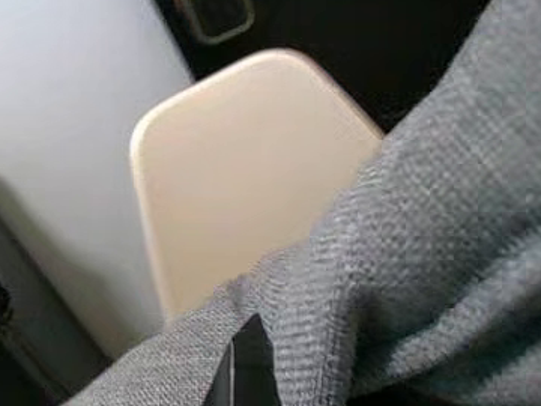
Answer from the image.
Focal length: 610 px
- What distance separates point 350,208 from the camera? [metres]
- 0.071 m
- What distance separates point 125,84 from the camera? [metres]
- 0.923 m
- What distance separates point 304,69 from the camera? [metres]
- 0.645 m
- What distance separates point 519,321 from the camera? [metres]
- 0.066 m
- What distance separates point 380,330 from the camera? [metres]
- 0.070 m
- What distance separates point 374,349 from the camera? [metres]
- 0.071 m
- Give the depth of point 523,14 relative to the camera. [metres]
- 0.067 m
